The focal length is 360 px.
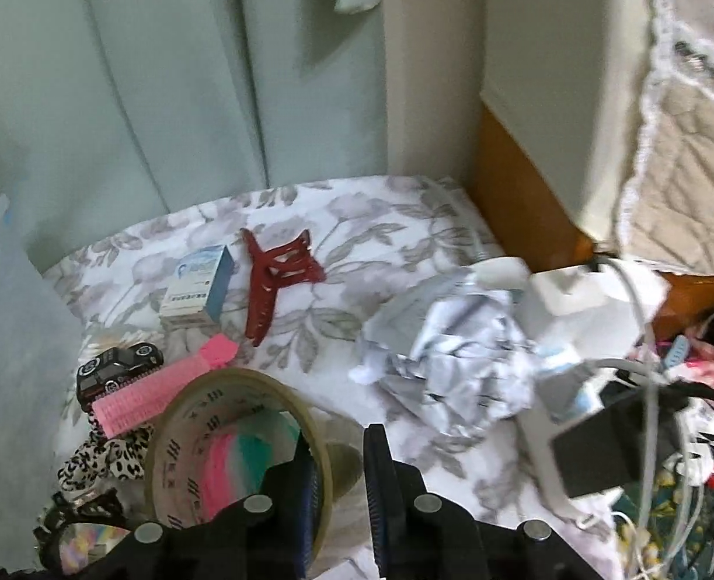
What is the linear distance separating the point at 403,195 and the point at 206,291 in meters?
0.214

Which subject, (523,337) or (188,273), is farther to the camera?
(188,273)

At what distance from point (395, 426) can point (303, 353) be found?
83 mm

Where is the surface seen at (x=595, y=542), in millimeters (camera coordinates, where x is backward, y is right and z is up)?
(-142, 152, -145)

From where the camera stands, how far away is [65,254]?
0.356 metres

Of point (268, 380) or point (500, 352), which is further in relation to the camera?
point (500, 352)

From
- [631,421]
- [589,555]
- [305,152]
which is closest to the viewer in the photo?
[631,421]

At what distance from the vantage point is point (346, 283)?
11.28 inches

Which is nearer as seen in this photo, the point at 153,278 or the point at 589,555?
the point at 589,555

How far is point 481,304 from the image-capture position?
0.483 feet

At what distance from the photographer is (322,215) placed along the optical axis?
0.347 metres

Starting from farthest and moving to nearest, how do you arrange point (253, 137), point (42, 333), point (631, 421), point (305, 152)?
point (305, 152), point (253, 137), point (42, 333), point (631, 421)

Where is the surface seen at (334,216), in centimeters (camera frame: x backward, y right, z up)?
(-34.4, -2.1, 7.2)

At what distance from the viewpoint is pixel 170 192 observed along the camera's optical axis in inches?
13.24

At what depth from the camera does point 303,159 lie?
1.143 feet

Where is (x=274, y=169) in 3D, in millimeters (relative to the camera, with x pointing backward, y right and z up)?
(-350, -83, 126)

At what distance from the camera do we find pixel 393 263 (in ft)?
0.974

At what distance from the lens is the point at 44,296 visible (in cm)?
22.4

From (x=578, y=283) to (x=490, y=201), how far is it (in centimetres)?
17.5

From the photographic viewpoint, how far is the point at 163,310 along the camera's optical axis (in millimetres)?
258

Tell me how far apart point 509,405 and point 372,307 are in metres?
0.139

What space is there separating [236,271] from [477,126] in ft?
0.887
